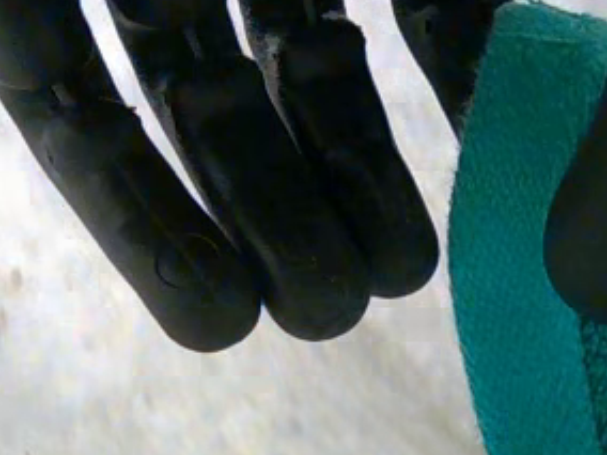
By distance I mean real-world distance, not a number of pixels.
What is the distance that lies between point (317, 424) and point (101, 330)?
0.184 meters

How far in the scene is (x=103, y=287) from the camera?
0.689 metres

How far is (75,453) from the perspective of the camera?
631mm

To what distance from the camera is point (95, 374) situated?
2.157ft

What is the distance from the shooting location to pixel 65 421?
2.103ft

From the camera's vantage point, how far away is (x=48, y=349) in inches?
26.20

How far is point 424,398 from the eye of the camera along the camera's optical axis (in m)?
0.653

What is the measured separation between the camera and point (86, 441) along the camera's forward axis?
0.635m

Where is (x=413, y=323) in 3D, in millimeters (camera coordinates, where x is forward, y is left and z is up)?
(680, -90, -79)

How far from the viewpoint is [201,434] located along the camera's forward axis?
638 mm

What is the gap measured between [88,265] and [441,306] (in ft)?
0.937

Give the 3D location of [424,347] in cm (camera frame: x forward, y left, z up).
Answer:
(67.1, -9.8, -9.7)

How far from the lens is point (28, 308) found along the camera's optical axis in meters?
0.680

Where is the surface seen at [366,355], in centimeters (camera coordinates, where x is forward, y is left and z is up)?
(66.8, -5.1, -10.3)
